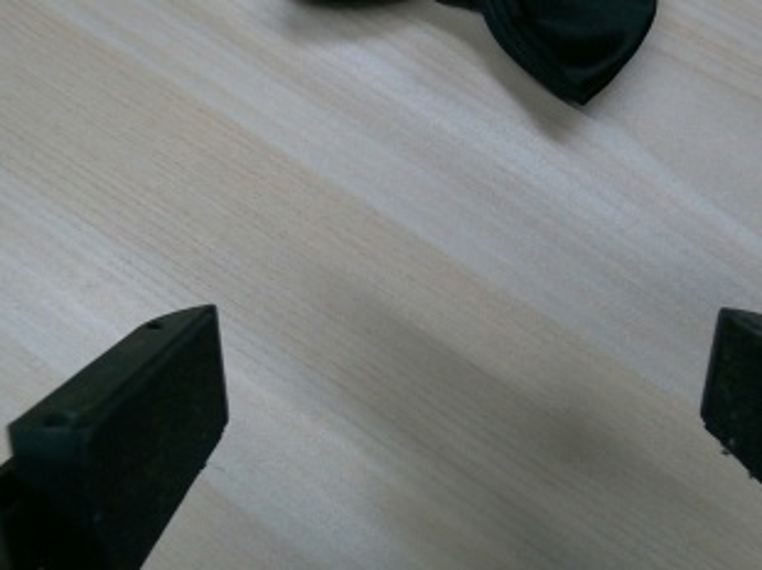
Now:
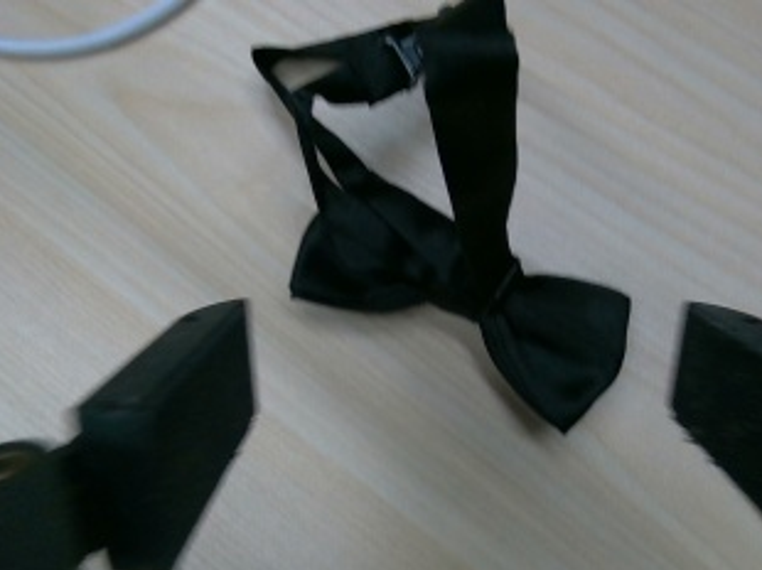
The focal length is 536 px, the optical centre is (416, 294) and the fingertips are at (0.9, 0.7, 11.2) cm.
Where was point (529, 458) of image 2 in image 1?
[546, 154]
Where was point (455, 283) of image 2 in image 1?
out of view
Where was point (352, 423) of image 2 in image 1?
[342, 135]
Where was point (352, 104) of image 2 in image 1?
out of view
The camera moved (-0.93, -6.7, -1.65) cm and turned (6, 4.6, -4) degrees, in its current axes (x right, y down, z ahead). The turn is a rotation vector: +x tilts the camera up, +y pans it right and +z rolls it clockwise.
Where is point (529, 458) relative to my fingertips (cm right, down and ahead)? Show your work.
Same point in image 1: (546, 154)
Lens distortion: small
Without the rotation = (546, 154) rotated by (-6, -4.6, 4) degrees = (506, 222)
Disparity in y = 222 − 458 = -236 px
Pixels from centre = 222 − 294 = -72 px
Depth = (focal length × move down − pixels from centre × move ahead) / disparity = (536 × (-6.7) − (-72) × (-1.65)) / (-236) = (-3591.2 − 118.8) / (-236) = -3710 / (-236) = 15.7 cm
Right of the camera = (x − centre x) × depth / focal length = (529 − 416) × 15.7 / 536 = 3.3 cm
Down from the camera = (y − centre y) × depth / focal length = (458 − 294) × 15.7 / 536 = 4.8 cm
Offset = (right, down, depth) − fingertips = (3.3, 4.8, 15.7) − (0.9, 0.7, 11.2) = (2.4, 4.1, 4.5) cm
Would closing now pinch that exact spot? no
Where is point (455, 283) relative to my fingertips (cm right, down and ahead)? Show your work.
Same point in image 1: out of view, so can't triangulate
Depth by eye ≈ 16.1 cm
Right of the camera = (x − centre x) × depth / focal length = (455 − 416) × 16.1 / 536 = 1.2 cm
Down from the camera = (y − centre y) × depth / focal length = (283 − 294) × 16.1 / 536 = -0.3 cm
Offset = (right, down, depth) − fingertips = (1.2, -0.3, 16.1) − (0.9, 0.7, 11.2) = (0.3, -1.0, 4.9) cm
Would closing now pinch that exact spot? no
